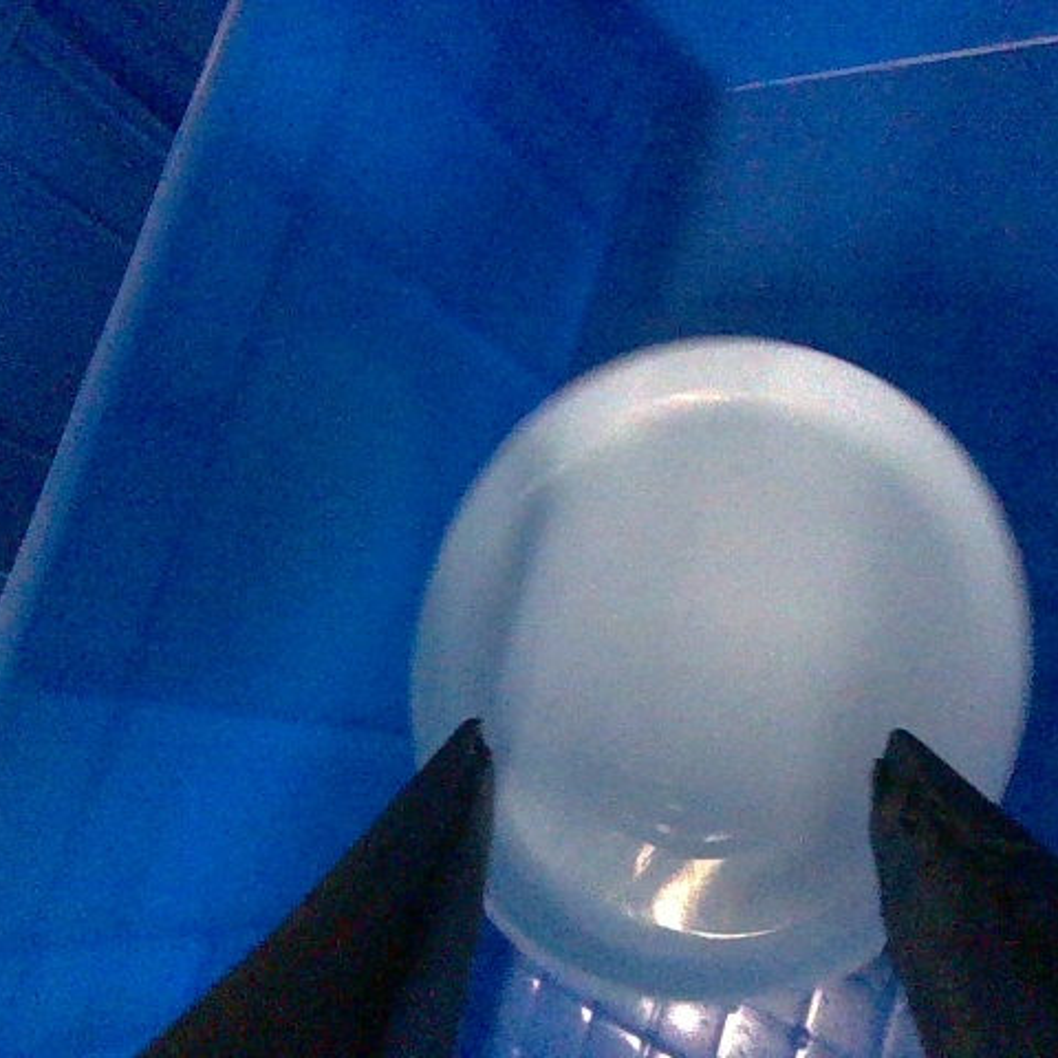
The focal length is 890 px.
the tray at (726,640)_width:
185 millimetres
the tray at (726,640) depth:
281 millimetres
